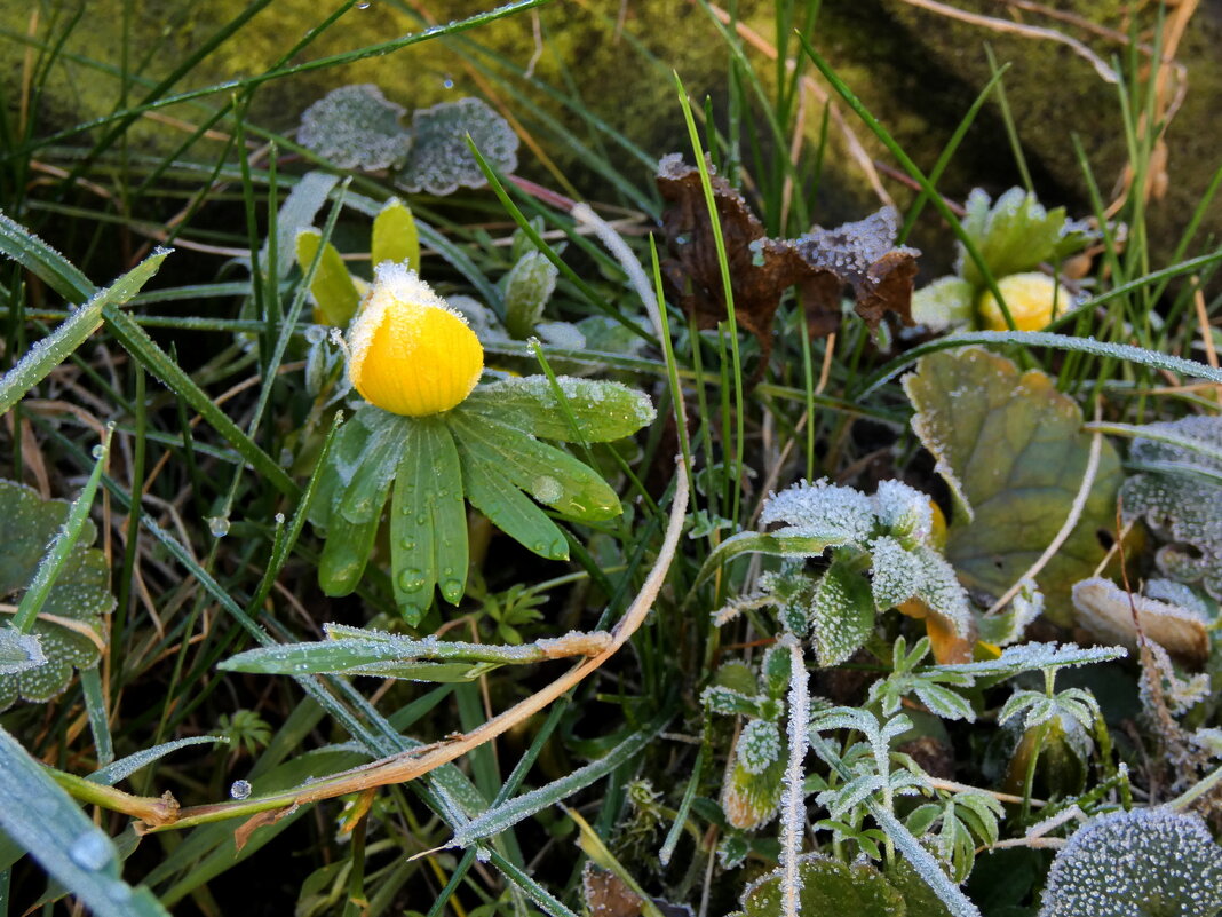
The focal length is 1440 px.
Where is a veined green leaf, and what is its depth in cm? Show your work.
Pixel: (427, 521)
Edges: (417, 622), (429, 418)
Apparent span = sqrt((429 - 417)^2 + (622 - 418)^2) = 204 px
Actual span: about 2.8 cm
Depth = focal length * actual span / apparent span = 1440 * 2.8 / 204 = 19.8 cm
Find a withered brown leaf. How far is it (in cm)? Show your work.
Pixel: (775, 261)
Edges: (663, 231), (910, 292)
Apparent span = sqrt((910 - 663)^2 + (292 - 231)^2) = 254 px
Actual span: about 4.0 cm
Depth = focal length * actual span / apparent span = 1440 * 4.0 / 254 = 22.7 cm
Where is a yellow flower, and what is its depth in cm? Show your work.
Pixel: (411, 346)
Edges: (374, 270), (444, 410)
Apparent span = sqrt((444 - 374)^2 + (410 - 270)^2) = 157 px
Actual span: about 2.2 cm
Depth = focal length * actual span / apparent span = 1440 * 2.2 / 157 = 20.2 cm
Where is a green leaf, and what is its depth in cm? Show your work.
Pixel: (1010, 472)
Edges: (957, 353), (1070, 618)
Apparent span = sqrt((1070 - 957)^2 + (618 - 353)^2) = 288 px
Actual span: about 4.8 cm
Depth = focal length * actual span / apparent span = 1440 * 4.8 / 288 = 24.0 cm
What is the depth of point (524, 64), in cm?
29.4
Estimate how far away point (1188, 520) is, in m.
0.24
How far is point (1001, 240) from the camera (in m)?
0.26
